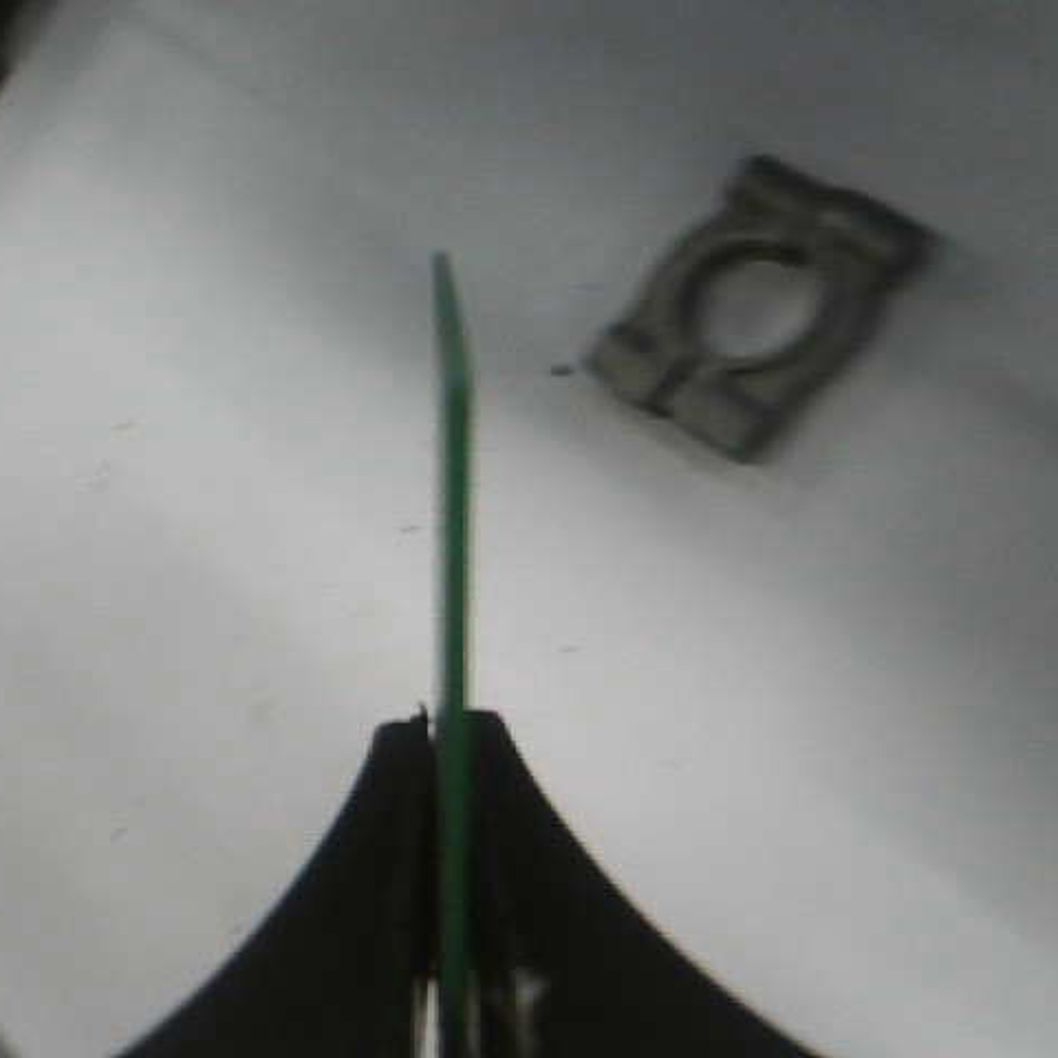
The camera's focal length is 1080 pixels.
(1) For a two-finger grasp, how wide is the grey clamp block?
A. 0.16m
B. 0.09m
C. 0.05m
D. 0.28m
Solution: C.
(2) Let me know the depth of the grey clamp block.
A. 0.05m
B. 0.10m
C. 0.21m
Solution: C.
